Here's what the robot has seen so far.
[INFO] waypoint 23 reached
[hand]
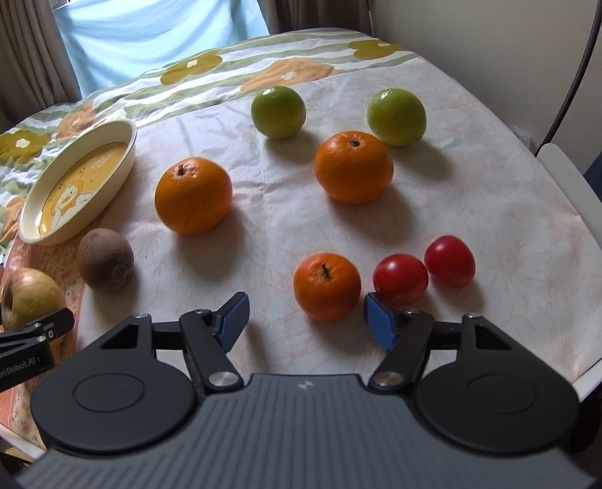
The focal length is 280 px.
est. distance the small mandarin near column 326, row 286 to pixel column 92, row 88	181.8 centimetres.
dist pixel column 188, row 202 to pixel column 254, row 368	11.6 centimetres.
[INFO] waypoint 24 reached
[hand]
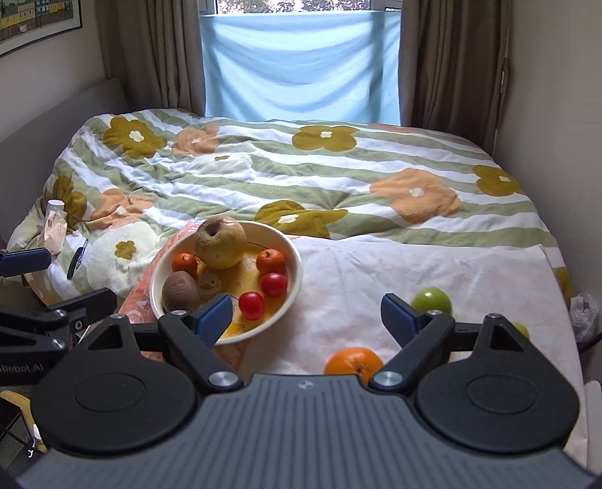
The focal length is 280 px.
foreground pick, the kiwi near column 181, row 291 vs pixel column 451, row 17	The kiwi near column 181, row 291.
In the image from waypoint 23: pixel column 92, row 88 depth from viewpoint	113.3 centimetres.
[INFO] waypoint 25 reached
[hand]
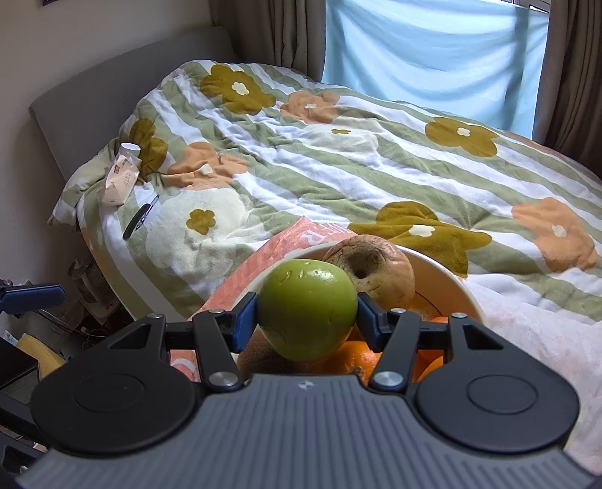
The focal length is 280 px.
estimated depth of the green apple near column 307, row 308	11.6 centimetres.
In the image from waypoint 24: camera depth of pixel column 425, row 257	39.5 centimetres.
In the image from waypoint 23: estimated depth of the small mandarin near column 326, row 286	14.6 centimetres.
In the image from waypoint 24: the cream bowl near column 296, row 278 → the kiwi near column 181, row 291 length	14.0 centimetres.
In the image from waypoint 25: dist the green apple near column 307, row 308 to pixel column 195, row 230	52.1 centimetres.
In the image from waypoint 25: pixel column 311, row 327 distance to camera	11.6 centimetres.
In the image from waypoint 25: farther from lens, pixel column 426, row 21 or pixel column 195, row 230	Pixel column 426, row 21.
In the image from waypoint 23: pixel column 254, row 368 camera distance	14.7 centimetres.
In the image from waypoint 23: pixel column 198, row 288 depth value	18.2 centimetres.
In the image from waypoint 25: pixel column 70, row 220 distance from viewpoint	71.4 centimetres.
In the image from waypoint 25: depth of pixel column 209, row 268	52.6 centimetres.
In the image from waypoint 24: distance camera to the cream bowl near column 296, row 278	32.9 centimetres.
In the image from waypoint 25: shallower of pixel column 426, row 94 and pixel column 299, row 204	Pixel column 299, row 204.
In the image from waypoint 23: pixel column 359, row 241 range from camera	19.1 centimetres.
